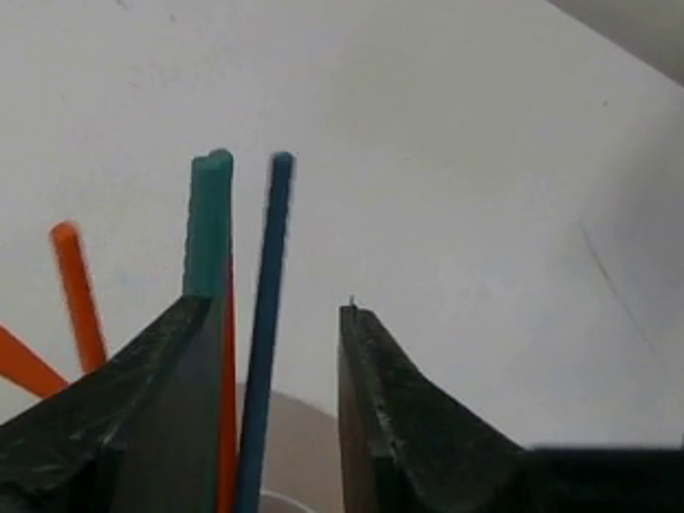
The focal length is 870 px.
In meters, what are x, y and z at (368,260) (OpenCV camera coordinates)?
(0.012, 0.002, 0.421)

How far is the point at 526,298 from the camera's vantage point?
0.45 metres

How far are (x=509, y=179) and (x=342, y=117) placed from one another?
0.10 meters

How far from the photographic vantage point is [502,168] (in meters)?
0.50

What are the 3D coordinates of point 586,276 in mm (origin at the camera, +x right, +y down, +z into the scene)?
(131, 10, 472)

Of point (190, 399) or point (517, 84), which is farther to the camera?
point (517, 84)

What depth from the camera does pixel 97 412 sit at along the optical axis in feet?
0.31

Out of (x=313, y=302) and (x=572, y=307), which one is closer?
(x=313, y=302)

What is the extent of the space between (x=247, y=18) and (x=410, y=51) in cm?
10.6

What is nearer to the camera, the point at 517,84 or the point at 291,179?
the point at 291,179

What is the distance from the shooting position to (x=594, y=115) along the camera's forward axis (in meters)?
0.57

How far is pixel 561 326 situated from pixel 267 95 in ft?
0.64

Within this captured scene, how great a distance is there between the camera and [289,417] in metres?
0.27

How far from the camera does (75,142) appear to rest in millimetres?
400

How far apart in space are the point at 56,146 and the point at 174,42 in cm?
10.6

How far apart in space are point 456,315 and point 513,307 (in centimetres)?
3.5

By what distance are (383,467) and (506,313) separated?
362 millimetres

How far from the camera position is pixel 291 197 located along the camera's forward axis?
0.43 m

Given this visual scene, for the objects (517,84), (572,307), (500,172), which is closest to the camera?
(572,307)

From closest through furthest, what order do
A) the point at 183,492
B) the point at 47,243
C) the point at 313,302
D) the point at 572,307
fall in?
the point at 183,492 < the point at 47,243 < the point at 313,302 < the point at 572,307

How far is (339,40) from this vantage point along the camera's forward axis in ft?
1.71

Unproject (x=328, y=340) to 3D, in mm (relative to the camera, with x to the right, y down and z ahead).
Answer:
(-6, 37, 385)

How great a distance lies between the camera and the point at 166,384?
0.11 meters
